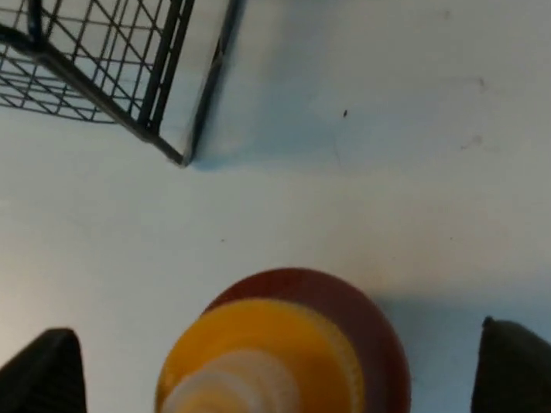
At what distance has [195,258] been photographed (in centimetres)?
26.2

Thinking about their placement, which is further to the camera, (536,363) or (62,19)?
(62,19)

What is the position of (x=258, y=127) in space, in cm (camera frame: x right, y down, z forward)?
(-0.6, -3.0, 27.0)

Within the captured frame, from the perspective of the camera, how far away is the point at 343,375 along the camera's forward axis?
0.339 ft

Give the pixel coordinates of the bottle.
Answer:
(286, 376)

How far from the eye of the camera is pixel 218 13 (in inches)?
11.18

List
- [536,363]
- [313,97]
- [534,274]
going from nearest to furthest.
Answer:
[536,363]
[534,274]
[313,97]

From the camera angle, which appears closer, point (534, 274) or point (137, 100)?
point (534, 274)

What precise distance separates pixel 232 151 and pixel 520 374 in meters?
0.18

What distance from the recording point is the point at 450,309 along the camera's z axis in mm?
245

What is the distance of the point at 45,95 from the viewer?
0.29 m

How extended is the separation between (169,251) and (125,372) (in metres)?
0.05

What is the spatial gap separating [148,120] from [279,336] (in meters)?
0.14

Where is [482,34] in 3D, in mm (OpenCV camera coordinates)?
(78, -65, 266)

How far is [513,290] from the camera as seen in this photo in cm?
24.3

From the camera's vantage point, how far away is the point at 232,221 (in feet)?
0.86

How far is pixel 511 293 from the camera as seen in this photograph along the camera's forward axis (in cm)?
24.3

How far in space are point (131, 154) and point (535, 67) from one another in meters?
0.16
